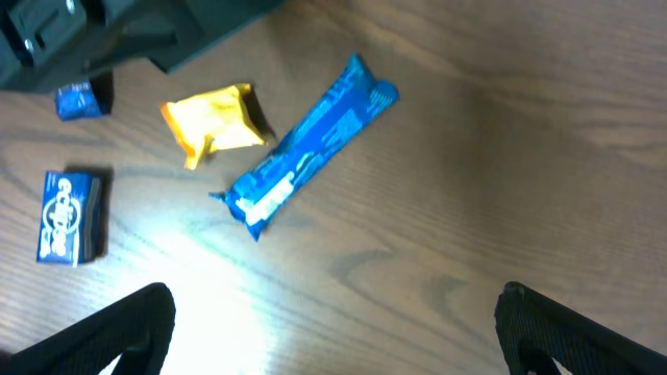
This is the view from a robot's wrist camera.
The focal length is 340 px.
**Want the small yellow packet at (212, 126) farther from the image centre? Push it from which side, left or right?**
Right

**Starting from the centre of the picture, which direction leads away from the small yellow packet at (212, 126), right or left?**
Right

